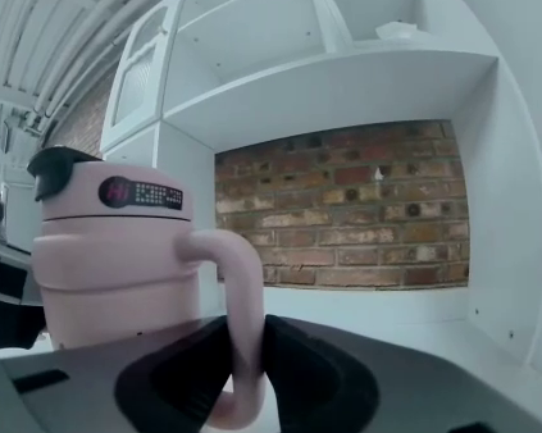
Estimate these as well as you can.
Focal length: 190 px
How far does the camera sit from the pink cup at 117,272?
It's about 2.3 inches away.

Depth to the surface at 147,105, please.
It's roughly 14.5 inches from the lens.

